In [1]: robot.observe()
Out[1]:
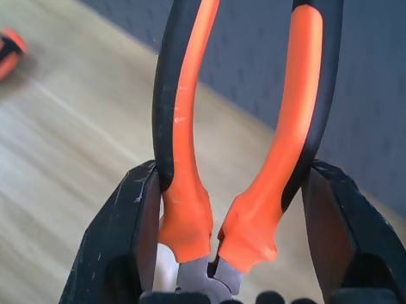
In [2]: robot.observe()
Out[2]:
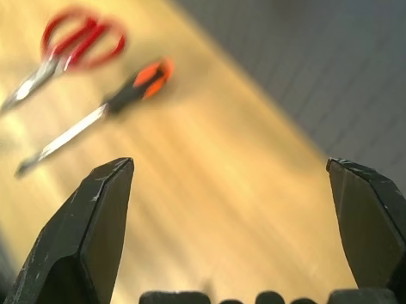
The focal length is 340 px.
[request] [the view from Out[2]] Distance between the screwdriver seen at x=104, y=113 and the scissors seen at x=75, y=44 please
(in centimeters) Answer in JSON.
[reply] {"answer_cm": 11.5}
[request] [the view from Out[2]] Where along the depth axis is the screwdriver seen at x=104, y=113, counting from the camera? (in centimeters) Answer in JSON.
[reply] {"answer_cm": 34.3}
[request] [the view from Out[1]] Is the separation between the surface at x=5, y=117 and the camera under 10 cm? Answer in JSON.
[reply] {"answer": false}
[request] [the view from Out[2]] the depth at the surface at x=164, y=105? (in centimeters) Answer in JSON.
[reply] {"answer_cm": 36.4}
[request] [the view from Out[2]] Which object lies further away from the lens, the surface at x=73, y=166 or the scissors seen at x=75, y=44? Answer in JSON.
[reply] {"answer": "scissors seen at x=75, y=44"}
